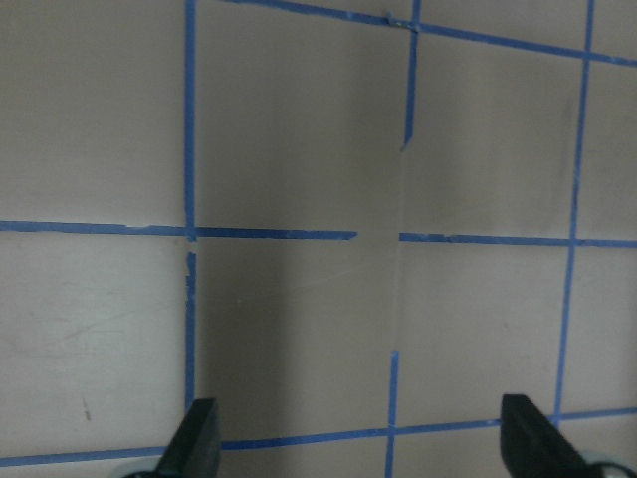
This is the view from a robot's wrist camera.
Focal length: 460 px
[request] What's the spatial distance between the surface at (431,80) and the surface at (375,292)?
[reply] approximately 25.4 centimeters
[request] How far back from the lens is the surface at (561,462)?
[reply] approximately 11.0 centimeters
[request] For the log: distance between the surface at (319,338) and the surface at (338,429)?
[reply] approximately 11.7 centimeters
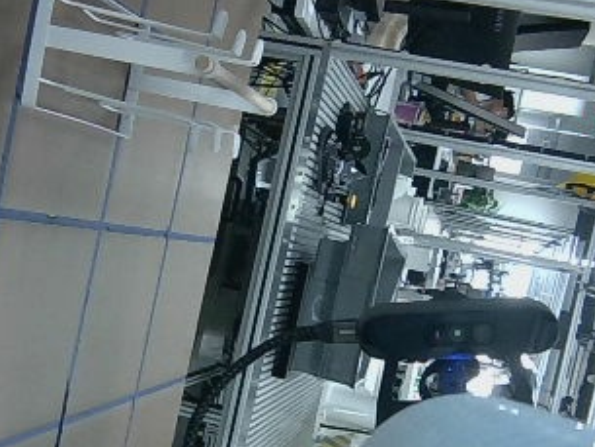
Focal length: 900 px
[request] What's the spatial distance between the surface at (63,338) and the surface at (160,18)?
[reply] approximately 40.0 centimeters
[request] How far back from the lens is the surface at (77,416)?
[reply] approximately 108.8 centimeters
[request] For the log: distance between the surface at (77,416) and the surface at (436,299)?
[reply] approximately 77.9 centimeters
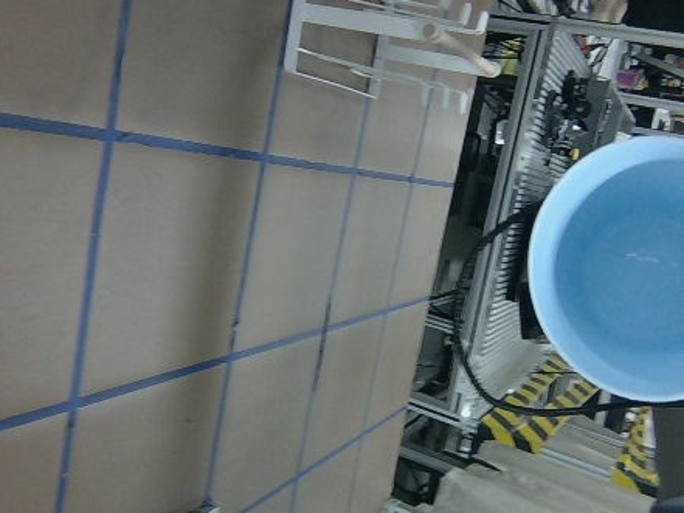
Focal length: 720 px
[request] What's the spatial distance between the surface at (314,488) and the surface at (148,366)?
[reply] approximately 56.4 centimeters
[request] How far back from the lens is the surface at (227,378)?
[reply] approximately 86.5 centimeters
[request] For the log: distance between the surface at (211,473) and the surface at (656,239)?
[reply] approximately 69.1 centimeters
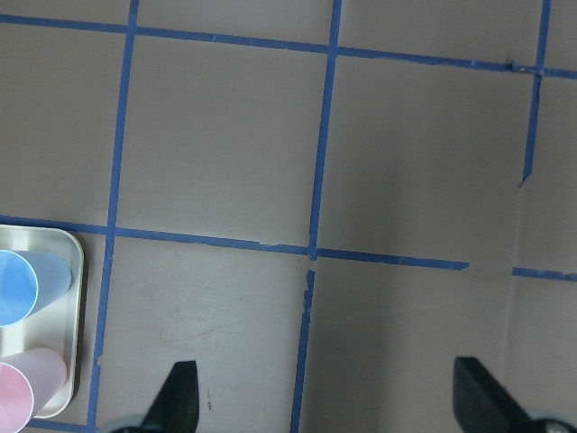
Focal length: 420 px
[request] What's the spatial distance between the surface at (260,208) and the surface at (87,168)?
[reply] approximately 20.9 centimeters
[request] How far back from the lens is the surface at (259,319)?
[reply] approximately 49.2 centimeters
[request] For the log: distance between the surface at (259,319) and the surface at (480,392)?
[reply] approximately 38.7 centimeters
